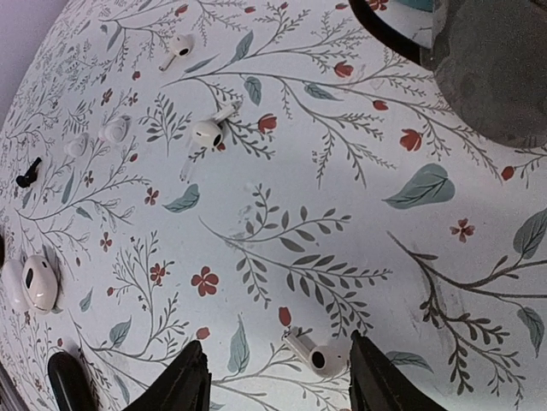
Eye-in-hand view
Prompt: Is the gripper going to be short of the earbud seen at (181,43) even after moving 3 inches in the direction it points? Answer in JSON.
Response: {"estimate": true}

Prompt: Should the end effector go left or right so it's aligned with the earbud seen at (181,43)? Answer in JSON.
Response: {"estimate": "left"}

